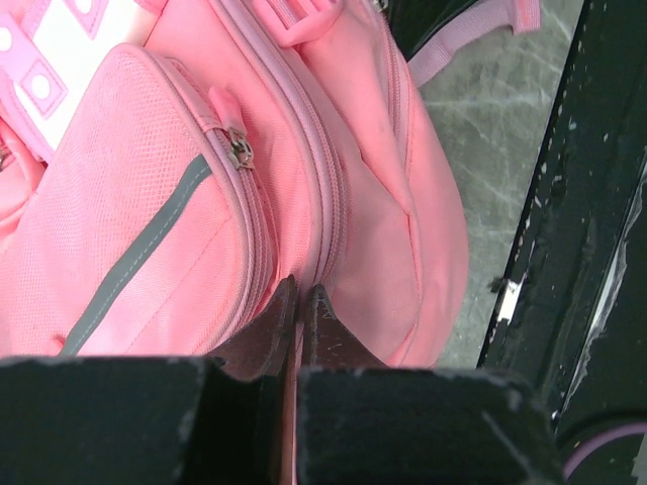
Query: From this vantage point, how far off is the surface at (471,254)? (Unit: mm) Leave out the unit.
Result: 280
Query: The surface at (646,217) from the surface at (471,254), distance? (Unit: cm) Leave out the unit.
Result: 11.3
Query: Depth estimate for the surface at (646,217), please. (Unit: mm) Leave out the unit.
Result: 258
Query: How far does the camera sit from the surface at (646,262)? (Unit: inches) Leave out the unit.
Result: 10.3
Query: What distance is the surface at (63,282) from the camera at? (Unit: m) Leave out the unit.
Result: 0.191
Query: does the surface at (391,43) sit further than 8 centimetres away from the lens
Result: yep
